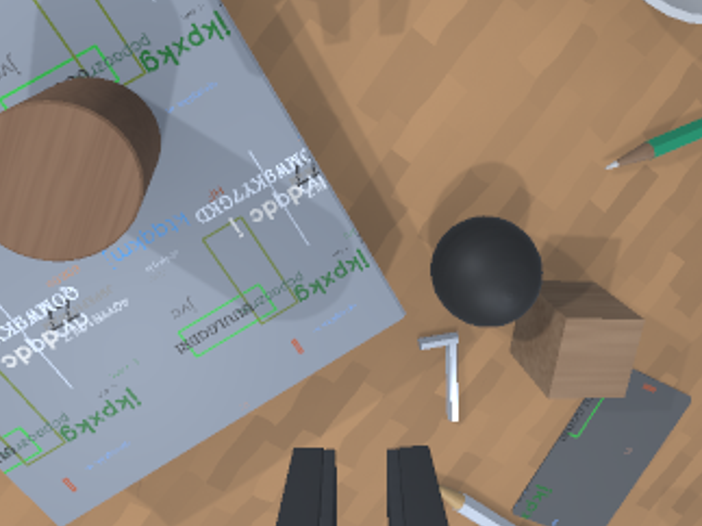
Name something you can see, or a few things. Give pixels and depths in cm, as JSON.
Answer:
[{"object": "hex key", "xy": [450, 368], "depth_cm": 25.9}, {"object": "block", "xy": [577, 342], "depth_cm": 23.0}, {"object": "ball", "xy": [487, 272], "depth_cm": 20.6}, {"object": "card", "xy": [600, 457], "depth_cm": 30.0}, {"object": "cylinder", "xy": [61, 168], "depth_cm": 13.0}]

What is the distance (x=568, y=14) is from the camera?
21.3 centimetres

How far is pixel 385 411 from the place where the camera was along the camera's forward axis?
0.27 meters

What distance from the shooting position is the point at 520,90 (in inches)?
8.72

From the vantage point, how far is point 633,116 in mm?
235
